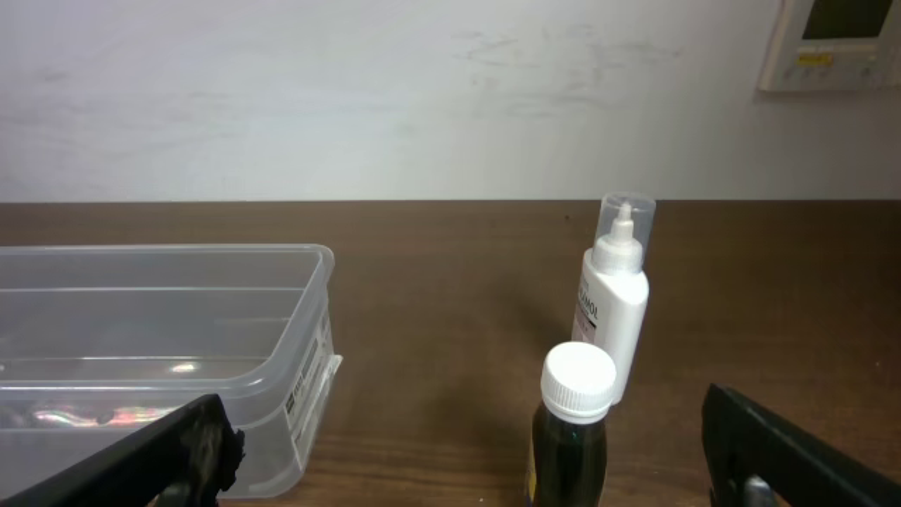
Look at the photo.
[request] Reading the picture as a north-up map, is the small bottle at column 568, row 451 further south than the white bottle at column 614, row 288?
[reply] yes
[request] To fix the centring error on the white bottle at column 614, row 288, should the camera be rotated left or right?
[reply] right
